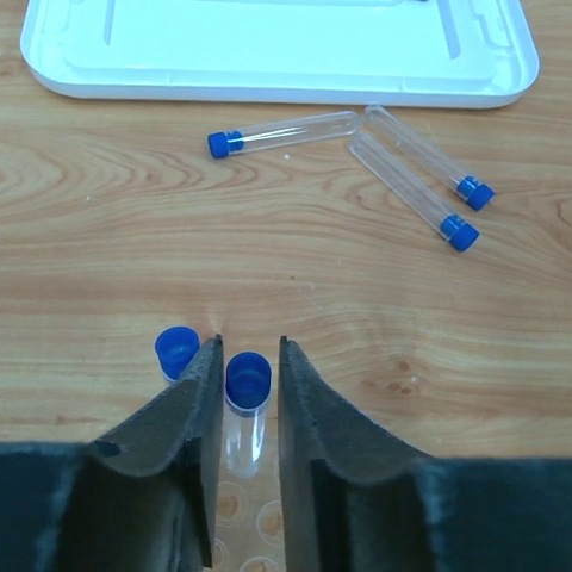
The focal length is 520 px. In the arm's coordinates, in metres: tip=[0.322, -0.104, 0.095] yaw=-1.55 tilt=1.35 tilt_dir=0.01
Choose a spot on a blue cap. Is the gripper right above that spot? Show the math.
Blue cap: pixel (247, 374)
Where the gripper would land: (253, 351)
Offset right in the image: about -0.002 m
Offset up in the image: about -0.008 m
Image right, in the arm's axes = (cos(yaw), sin(yaw)) = (cos(-1.55), sin(-1.55)) = (0.021, -1.000)
Image up, in the arm's axes = (-sin(yaw), cos(yaw)) = (1.000, 0.021)
Move = offset right * image right + offset up * image up = -0.002 * (0.021, -1.000) + (-0.008) * (1.000, 0.021) = (-0.008, 0.002) m
New position = tip + move = (0.322, -0.104) + (-0.008, 0.002) = (0.314, -0.102) m
Length of the move = sqrt((-0.008)^2 + 0.002^2) = 0.008 m
Lined up (within 0.02 m)? 0.008 < 0.02, so yes
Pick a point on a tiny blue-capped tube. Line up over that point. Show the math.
Tiny blue-capped tube: pixel (303, 130)
Where the gripper would land: (253, 351)
Offset right in the image: about 0.029 m
Offset up in the image: about 0.157 m
Image right, in the arm's axes = (cos(yaw), sin(yaw)) = (cos(-1.55), sin(-1.55)) = (0.021, -1.000)
Image up, in the arm's axes = (-sin(yaw), cos(yaw)) = (1.000, 0.021)
Move = offset right * image right + offset up * image up = 0.029 * (0.021, -1.000) + 0.157 * (1.000, 0.021) = (0.158, -0.026) m
New position = tip + move = (0.322, -0.104) + (0.158, -0.026) = (0.480, -0.130) m
Length of the move = sqrt(0.158^2 + (-0.026)^2) = 0.160 m
Already lined up (within 0.02 m)? 0.160 >= 0.02, so no
